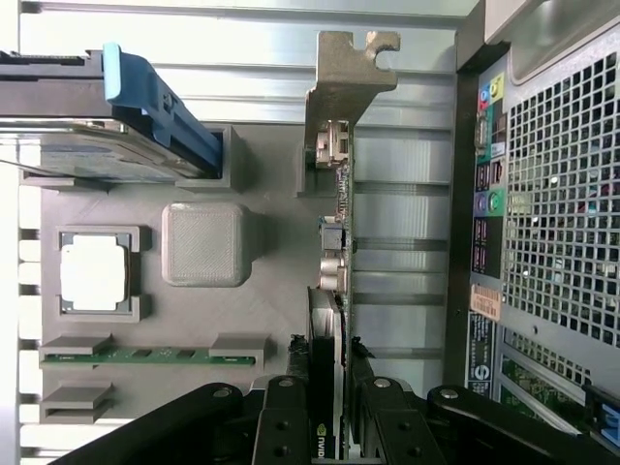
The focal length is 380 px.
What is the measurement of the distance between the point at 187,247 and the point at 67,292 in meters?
0.175

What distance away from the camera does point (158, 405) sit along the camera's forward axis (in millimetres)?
269

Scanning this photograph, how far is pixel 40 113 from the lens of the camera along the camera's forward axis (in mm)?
115

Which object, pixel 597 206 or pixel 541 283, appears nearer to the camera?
pixel 597 206

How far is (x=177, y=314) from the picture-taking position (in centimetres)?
26.9

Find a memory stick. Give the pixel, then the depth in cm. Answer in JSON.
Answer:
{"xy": [146, 356], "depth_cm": 25.2}

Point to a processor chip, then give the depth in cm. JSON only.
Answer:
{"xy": [94, 273], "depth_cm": 25.0}

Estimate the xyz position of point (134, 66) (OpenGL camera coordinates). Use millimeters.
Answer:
(-51, 50, -111)

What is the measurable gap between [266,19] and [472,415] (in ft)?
0.901

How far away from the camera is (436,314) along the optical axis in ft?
0.910

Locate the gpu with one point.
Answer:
(334, 228)

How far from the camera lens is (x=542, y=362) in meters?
0.184

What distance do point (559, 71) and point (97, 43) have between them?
0.949 ft

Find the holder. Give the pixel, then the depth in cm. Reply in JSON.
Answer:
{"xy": [241, 344], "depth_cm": 25.9}

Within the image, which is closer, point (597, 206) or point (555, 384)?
point (597, 206)

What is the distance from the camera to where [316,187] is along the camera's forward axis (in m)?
0.252

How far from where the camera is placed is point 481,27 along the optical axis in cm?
22.2

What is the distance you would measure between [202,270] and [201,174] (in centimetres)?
10.6

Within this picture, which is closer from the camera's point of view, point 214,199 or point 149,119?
point 149,119

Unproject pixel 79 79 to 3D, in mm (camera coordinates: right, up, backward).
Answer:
(-70, 48, -115)

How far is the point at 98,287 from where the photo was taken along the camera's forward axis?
251mm
